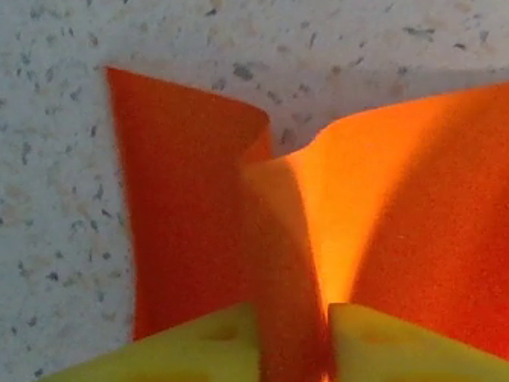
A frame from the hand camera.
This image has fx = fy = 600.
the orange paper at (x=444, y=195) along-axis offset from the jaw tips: 3.6 centimeters
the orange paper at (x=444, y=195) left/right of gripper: right
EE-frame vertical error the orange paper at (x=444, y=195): up: 0.2 centimeters
